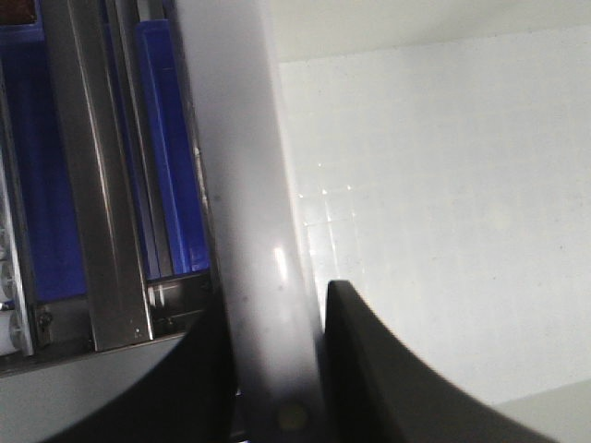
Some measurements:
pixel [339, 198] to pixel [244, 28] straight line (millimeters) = 226
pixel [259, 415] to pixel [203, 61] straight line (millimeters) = 65
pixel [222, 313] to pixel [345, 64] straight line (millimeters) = 246
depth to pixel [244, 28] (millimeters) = 83
